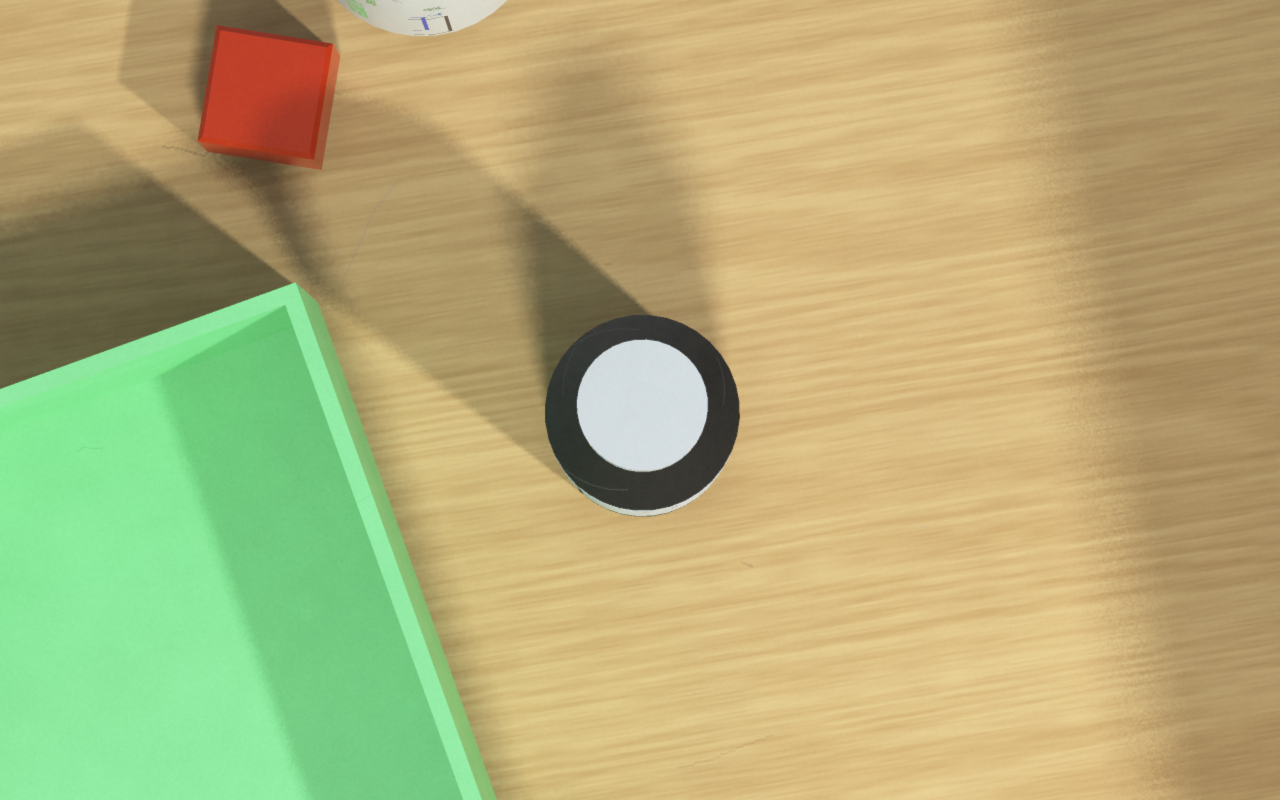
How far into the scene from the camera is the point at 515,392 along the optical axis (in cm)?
116.8

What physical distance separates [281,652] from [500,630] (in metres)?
0.057

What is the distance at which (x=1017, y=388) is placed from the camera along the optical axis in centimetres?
116.8

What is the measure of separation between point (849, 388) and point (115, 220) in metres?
0.195

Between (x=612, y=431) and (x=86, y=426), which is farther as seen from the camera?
(x=86, y=426)

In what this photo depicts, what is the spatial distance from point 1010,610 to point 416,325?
171 millimetres

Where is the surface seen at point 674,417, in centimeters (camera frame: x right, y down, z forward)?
(0.8, 0.4, 103.4)

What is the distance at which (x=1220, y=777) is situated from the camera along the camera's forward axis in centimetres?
116.4

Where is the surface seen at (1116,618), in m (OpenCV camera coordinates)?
(0.123, 0.056, 1.166)

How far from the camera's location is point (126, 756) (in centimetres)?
116.1

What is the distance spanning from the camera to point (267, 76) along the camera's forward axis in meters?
1.142

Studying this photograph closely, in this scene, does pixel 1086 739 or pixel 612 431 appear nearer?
pixel 612 431

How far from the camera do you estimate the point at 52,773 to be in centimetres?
116.1

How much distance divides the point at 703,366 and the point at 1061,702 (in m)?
0.165

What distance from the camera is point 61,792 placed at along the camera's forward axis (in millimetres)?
1161

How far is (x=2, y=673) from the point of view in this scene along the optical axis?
45.75 inches
